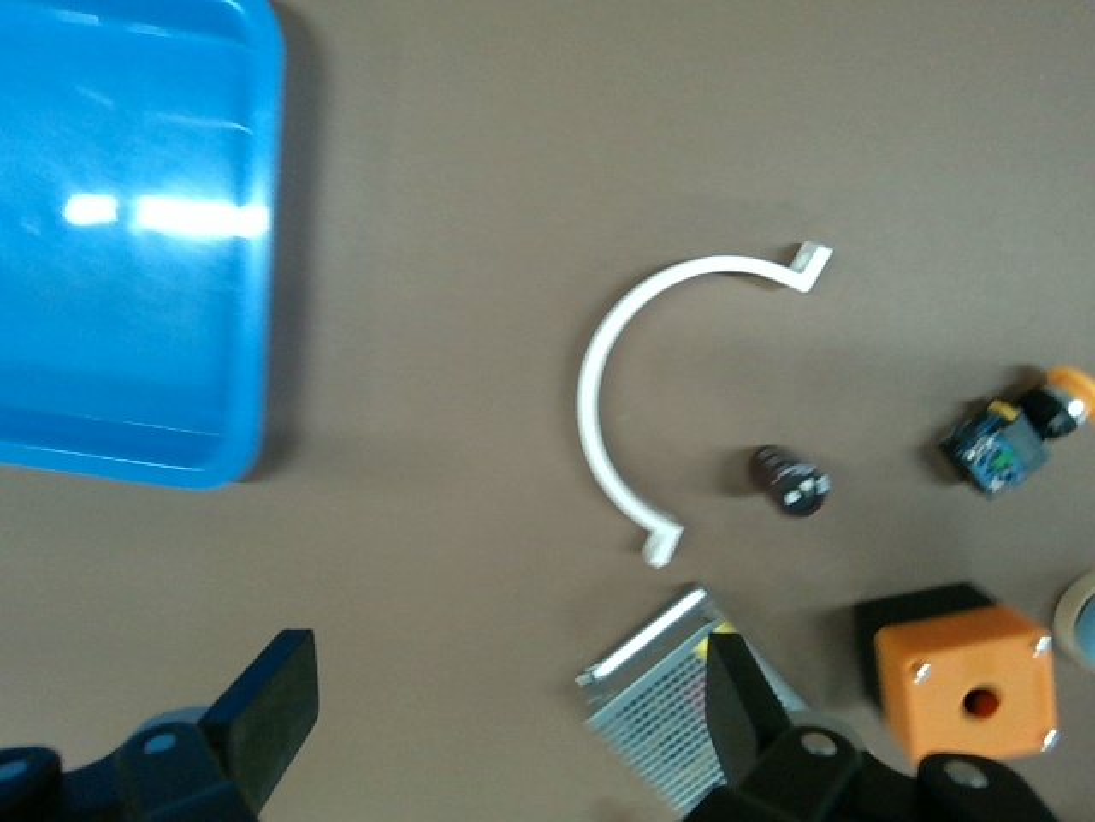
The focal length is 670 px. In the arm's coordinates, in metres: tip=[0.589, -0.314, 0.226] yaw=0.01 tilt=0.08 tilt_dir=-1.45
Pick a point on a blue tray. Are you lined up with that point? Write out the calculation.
Blue tray: pixel (142, 103)
Where the gripper would land: (531, 460)
Gap right in the image ≈ -0.201 m
Gap up in the image ≈ 0.201 m
Image right, in the arm's axes = (cos(yaw), sin(yaw)) = (cos(0.01), sin(0.01)) = (1.000, 0.010)
Image up, in the arm's axes = (-sin(yaw), cos(yaw)) = (-0.010, 1.000)
Move = gap right × image right + gap up × image up = -0.201 × (1.000, 0.010) + 0.201 × (-0.010, 1.000) = (-0.203, 0.199) m
Goal = tip + move = (0.589, -0.314) + (-0.203, 0.199) = (0.386, -0.115) m
Length of the move = √((-0.203)² + 0.199²) = 0.284 m
Lined up (within 0.02 m)? 0.284 ≥ 0.02, so no
